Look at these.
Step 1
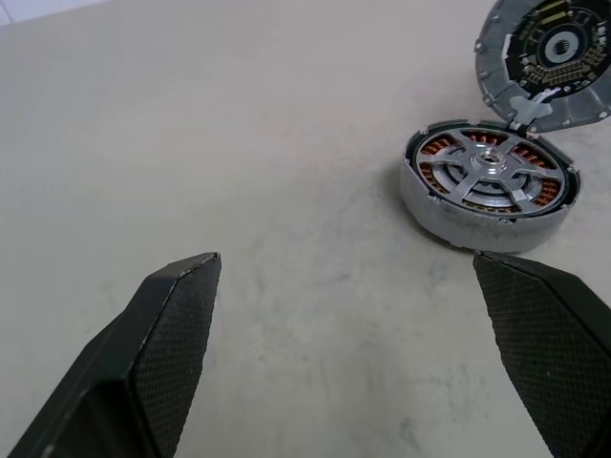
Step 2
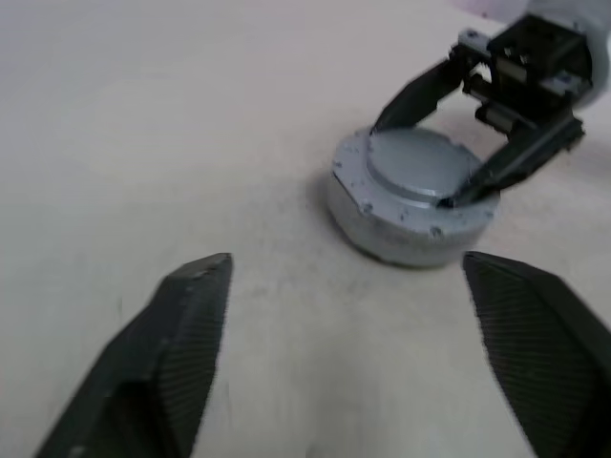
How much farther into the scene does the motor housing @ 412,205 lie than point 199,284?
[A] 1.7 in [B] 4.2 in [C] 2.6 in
B
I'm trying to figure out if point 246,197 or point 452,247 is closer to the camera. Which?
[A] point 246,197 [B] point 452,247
B
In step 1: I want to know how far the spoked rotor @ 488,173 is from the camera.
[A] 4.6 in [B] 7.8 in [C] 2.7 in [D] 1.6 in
B
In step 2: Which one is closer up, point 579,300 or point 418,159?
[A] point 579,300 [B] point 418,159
A
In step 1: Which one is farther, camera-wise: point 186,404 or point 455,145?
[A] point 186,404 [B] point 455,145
B
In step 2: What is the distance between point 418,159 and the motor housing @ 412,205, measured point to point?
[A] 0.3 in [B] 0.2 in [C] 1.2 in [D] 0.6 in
C
